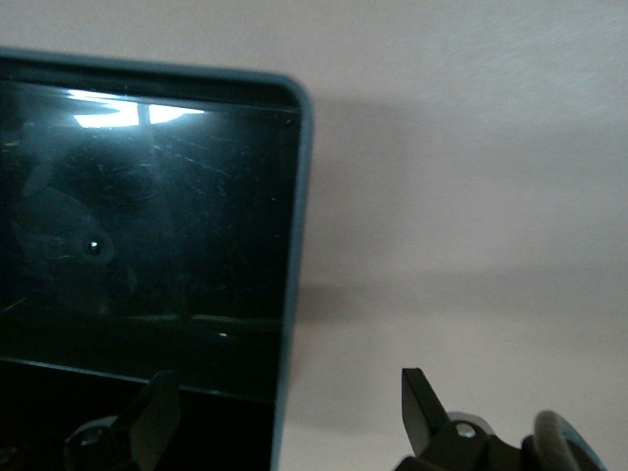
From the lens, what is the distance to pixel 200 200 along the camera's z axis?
0.841 ft

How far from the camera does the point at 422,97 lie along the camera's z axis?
0.23 meters

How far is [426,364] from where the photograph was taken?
10.93 inches

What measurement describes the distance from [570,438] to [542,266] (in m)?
0.17

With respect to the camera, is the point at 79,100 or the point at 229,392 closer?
the point at 79,100

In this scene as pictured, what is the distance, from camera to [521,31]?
0.21 m

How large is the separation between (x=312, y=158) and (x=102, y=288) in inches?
7.13

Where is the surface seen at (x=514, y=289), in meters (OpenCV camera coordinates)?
(0.135, 0.036, 0.257)

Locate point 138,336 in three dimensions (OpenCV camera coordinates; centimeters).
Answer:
(-13.3, 7.6, 28.9)

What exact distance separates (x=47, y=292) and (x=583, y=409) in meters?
0.41

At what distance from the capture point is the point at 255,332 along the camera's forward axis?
0.922ft

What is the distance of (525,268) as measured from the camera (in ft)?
0.83

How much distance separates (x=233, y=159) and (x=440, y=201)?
0.14m

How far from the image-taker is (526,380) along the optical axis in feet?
0.90

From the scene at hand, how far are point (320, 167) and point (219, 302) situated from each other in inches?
4.76

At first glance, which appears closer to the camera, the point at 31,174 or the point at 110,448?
the point at 110,448

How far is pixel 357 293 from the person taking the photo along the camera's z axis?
271mm

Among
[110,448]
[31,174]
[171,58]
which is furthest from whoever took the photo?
[31,174]

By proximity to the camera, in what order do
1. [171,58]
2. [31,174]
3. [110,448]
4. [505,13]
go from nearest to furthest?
[110,448] → [505,13] → [171,58] → [31,174]

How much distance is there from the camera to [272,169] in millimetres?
245

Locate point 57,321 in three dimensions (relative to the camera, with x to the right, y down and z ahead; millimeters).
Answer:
(-196, 66, 291)

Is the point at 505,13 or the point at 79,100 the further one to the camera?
the point at 79,100

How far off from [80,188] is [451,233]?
25.2 cm
